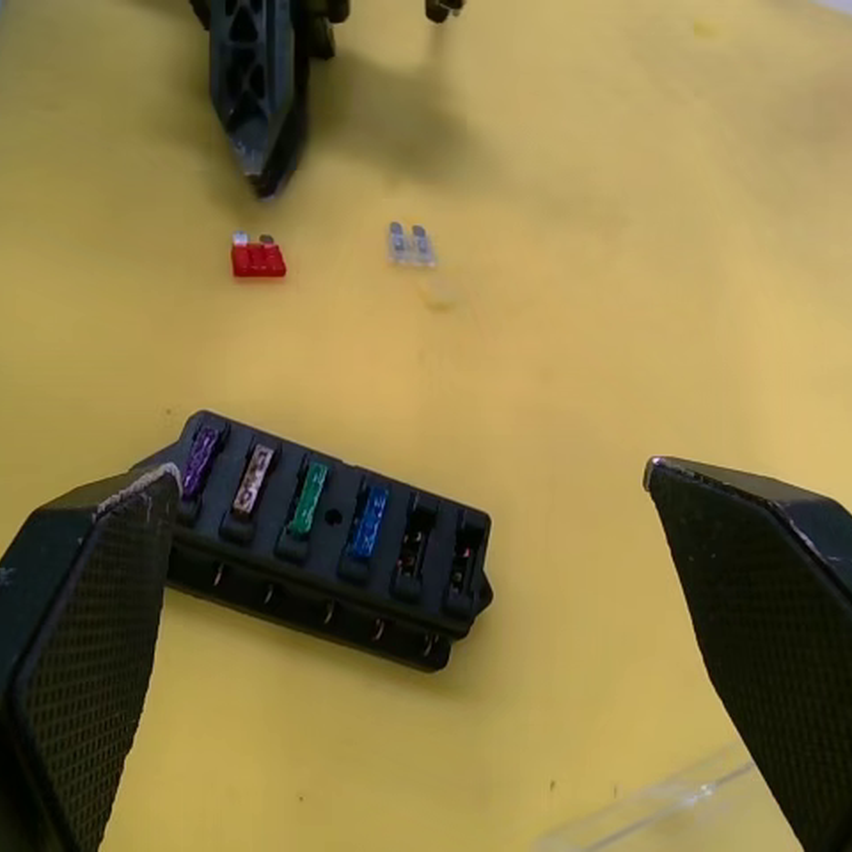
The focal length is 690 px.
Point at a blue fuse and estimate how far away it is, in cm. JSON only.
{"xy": [366, 528], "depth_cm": 18.7}
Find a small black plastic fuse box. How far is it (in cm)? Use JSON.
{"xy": [311, 542], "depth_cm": 18.5}
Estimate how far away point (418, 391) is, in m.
0.240
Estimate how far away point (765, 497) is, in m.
0.077
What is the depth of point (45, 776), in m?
0.060
